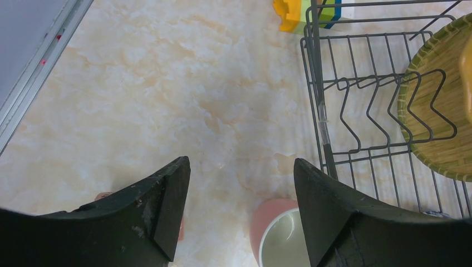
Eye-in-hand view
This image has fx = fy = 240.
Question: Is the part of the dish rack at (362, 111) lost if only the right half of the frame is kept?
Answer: No

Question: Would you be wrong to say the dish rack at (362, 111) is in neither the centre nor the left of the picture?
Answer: No

